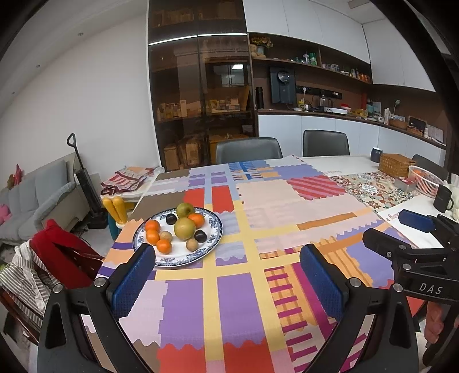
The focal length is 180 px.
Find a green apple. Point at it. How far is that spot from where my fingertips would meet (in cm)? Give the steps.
Where the fingertips would meet: pixel (227, 241), depth ~ 13.1 cm
Green apple: pixel (184, 209), depth ~ 42.7 cm
Forward = object depth - fingertip depth = 42.7 - 13.1 = 29.6 cm
Right of the fingertips ~ -10.7 cm
Down from the fingertips ~ -0.1 cm
Straight-line distance = sqrt(forward**2 + right**2 + down**2) = sqrt(29.6**2 + (-10.7)**2 + (-0.1)**2) = 31.5 cm
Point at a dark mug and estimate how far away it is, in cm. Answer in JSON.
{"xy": [376, 152], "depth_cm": 78.9}
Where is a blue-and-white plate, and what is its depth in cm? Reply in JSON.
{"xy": [180, 255], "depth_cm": 33.3}
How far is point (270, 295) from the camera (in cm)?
24.7
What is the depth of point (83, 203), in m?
1.618
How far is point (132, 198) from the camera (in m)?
1.257
